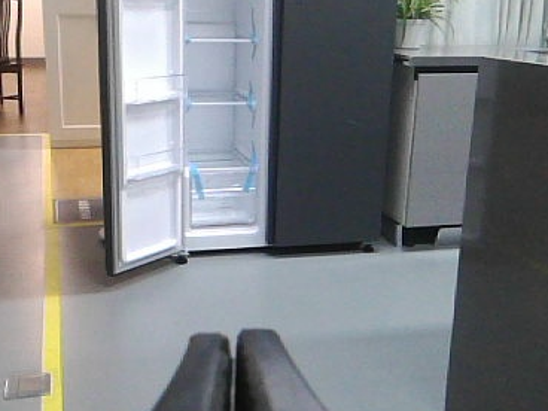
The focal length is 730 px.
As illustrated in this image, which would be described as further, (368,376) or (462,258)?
(368,376)

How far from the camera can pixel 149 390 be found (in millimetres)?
1935

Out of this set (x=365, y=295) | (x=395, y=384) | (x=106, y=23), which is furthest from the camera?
(x=365, y=295)

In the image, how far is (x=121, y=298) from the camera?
2.521 m

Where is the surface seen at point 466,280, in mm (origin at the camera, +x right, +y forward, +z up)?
(441, 1720, -173)

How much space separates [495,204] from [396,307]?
1.005 m

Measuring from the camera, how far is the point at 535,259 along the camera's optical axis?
58.41 inches

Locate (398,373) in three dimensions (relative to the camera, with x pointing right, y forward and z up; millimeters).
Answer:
(348, 2094, -471)

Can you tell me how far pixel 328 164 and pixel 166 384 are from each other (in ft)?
4.164

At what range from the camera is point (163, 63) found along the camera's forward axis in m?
2.584

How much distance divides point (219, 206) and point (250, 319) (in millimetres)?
715

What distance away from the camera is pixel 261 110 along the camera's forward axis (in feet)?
9.510

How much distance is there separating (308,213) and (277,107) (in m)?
0.449

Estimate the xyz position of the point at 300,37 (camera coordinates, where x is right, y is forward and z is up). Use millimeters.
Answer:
(98, 2775, 631)

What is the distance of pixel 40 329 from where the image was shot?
7.428ft

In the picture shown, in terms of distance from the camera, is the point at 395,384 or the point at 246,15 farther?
the point at 246,15

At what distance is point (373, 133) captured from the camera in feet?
9.722

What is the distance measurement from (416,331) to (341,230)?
0.761 metres

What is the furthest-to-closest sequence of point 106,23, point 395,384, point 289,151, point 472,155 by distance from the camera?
point 289,151, point 106,23, point 395,384, point 472,155

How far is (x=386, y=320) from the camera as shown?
242.3cm

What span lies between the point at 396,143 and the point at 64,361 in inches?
66.18

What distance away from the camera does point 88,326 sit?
229.9 centimetres
